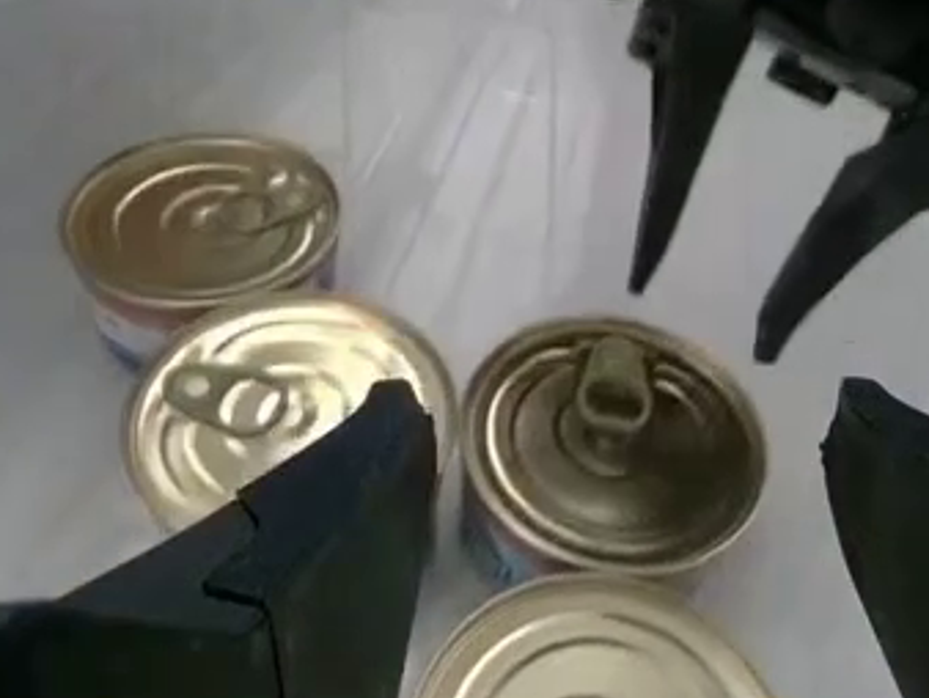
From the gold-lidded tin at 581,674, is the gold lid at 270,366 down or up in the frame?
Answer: up
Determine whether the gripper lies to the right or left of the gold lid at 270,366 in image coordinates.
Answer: right
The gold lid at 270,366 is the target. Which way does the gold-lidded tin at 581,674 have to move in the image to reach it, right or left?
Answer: left
